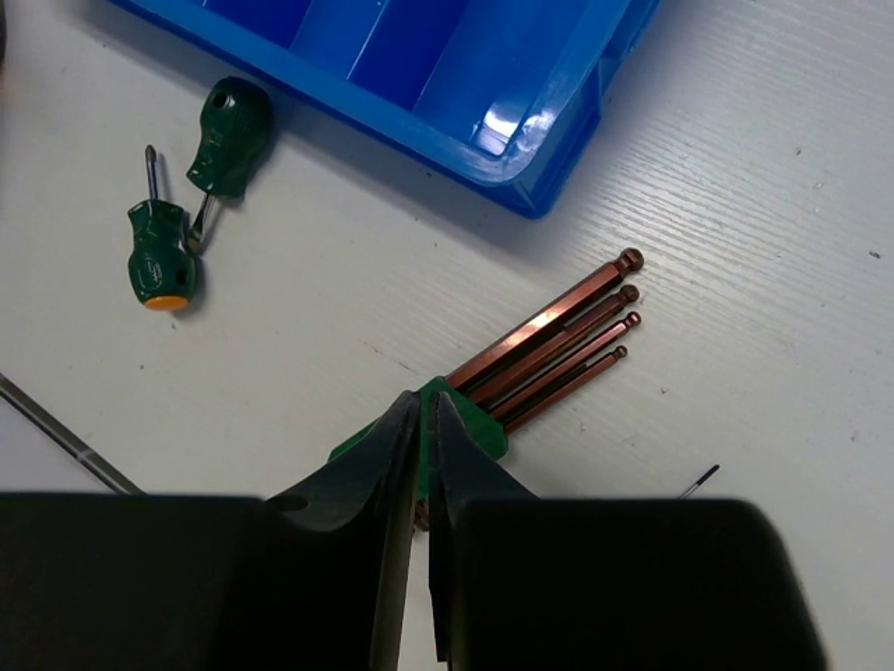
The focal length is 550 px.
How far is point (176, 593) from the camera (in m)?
0.030
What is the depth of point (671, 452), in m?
0.242
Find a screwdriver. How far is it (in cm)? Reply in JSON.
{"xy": [238, 111], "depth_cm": 27.6}
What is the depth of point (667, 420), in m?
0.242
